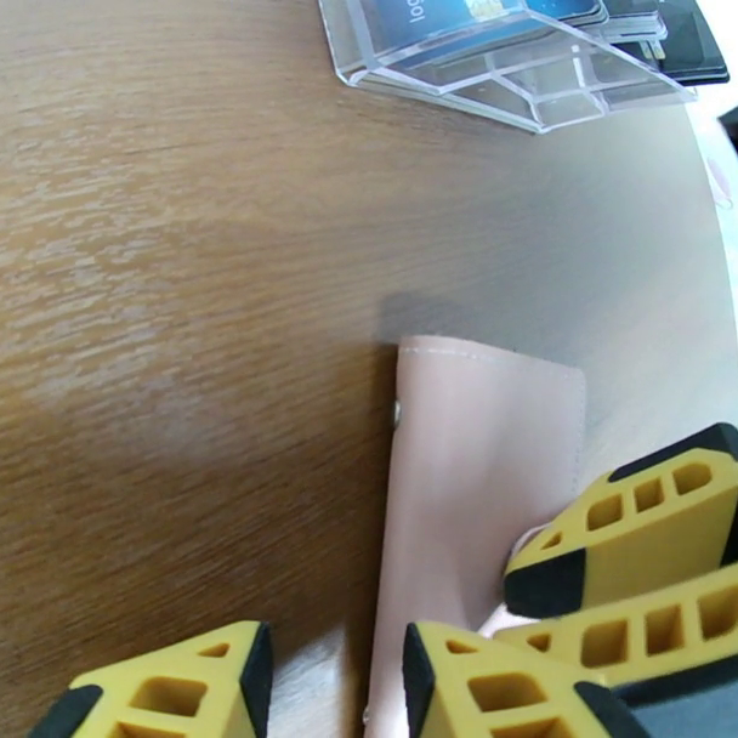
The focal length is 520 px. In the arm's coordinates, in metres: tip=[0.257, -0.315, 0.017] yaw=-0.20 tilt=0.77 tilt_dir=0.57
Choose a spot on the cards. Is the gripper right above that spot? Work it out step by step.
Cards: pixel (676, 33)
Where the gripper would land: (324, 614)
Gap right in the image ≈ 0.092 m
Gap up in the image ≈ 0.162 m
Image right, in the arm's axes = (cos(yaw), sin(yaw)) = (cos(-0.20), sin(-0.20)) = (0.980, -0.199)
Image up, in the arm's axes = (-sin(yaw), cos(yaw)) = (0.199, 0.980)
Move = gap right × image right + gap up × image up = 0.092 × (0.980, -0.199) + 0.162 × (0.199, 0.980) = (0.122, 0.140) m
New position = tip + move = (0.257, -0.315) + (0.122, 0.140) = (0.379, -0.175) m
Length of the move = √(0.122² + 0.140²) = 0.186 m
Lined up (within 0.02 m)? 0.186 ≥ 0.02, so no
